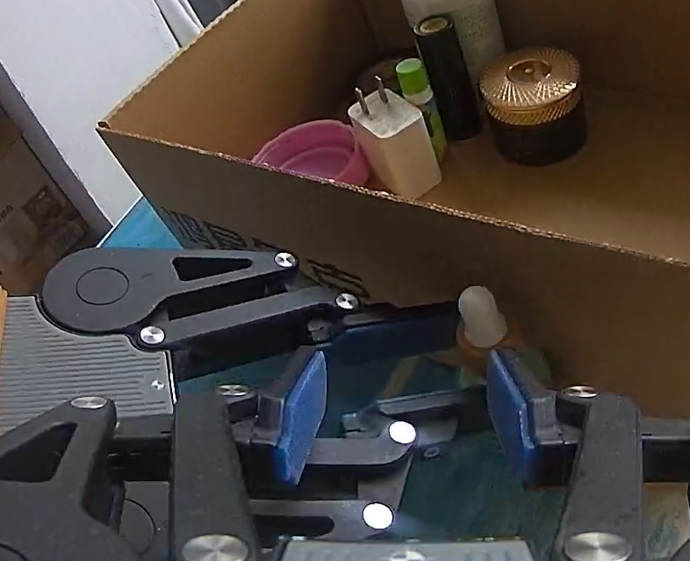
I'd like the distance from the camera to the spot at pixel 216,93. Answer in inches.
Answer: Looks like 14.2 inches.
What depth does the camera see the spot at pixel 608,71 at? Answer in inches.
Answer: The depth is 13.6 inches.
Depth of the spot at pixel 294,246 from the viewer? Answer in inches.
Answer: That's 10.8 inches.
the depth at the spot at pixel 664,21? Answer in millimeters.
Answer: Roughly 298 millimeters from the viewpoint.
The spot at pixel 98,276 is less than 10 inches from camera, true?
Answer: yes
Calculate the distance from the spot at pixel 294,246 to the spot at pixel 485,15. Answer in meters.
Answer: Just about 0.182 meters.
